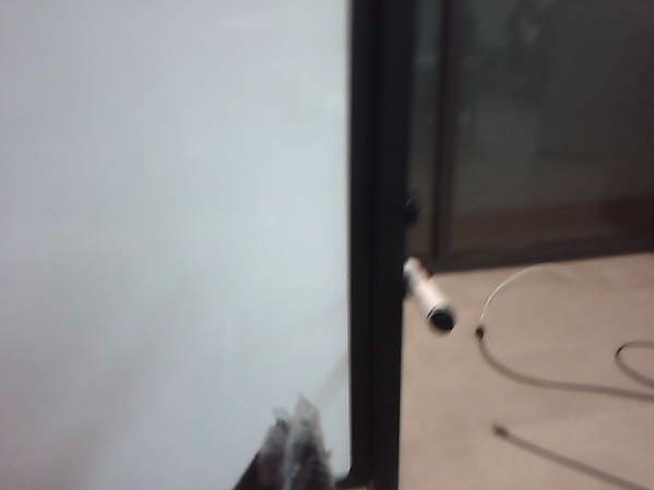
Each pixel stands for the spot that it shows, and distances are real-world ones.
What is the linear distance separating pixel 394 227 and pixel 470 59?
5.594 ft

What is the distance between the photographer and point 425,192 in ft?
6.58

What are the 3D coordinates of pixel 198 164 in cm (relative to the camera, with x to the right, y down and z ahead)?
(-7.6, -4.8, 29.5)

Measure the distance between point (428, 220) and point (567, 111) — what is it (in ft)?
2.23

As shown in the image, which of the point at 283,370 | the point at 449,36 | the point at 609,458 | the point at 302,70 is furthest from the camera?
the point at 449,36

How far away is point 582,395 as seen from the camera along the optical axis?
143.2 cm

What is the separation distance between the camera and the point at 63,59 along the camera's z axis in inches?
10.48

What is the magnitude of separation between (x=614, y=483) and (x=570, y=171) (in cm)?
127.0

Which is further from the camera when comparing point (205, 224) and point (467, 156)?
point (467, 156)

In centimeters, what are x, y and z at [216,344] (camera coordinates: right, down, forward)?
(-7.5, 6.7, 34.1)

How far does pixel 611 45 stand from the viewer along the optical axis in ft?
6.00

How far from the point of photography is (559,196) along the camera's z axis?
206.8cm

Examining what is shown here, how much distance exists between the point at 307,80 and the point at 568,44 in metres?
1.89

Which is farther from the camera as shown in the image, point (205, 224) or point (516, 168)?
point (516, 168)

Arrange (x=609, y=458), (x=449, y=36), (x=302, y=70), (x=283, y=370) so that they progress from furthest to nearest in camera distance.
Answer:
1. (x=449, y=36)
2. (x=609, y=458)
3. (x=283, y=370)
4. (x=302, y=70)

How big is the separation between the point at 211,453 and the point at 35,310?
158 millimetres

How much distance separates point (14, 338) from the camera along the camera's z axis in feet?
1.06

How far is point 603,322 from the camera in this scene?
1778 mm

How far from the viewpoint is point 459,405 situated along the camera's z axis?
4.650 feet

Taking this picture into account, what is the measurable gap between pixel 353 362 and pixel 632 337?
1.68 m

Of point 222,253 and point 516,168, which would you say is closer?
point 222,253

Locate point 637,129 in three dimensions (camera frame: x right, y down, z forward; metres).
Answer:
(1.252, -0.467, 1.979)

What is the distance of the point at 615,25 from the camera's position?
179.9cm
